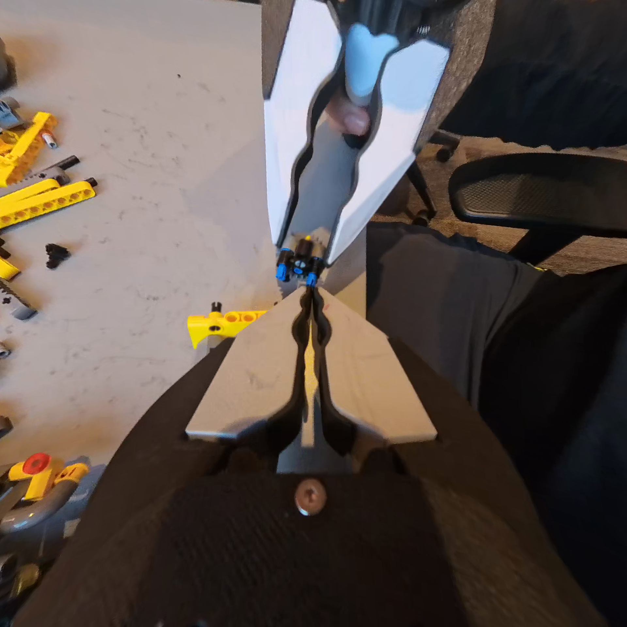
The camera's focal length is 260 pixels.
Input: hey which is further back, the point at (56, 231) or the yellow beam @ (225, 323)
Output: the point at (56, 231)
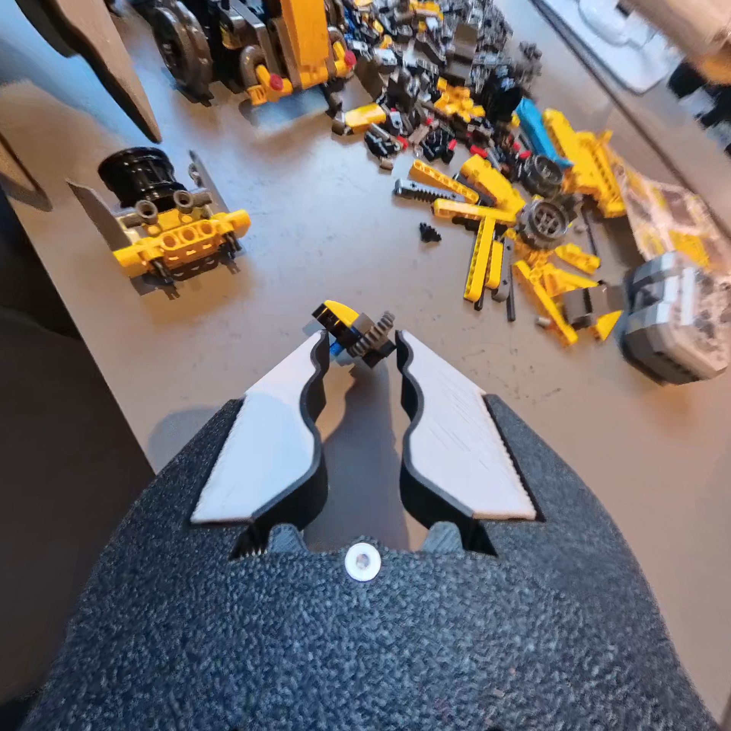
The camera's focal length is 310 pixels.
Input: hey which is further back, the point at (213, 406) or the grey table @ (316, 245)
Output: the grey table @ (316, 245)
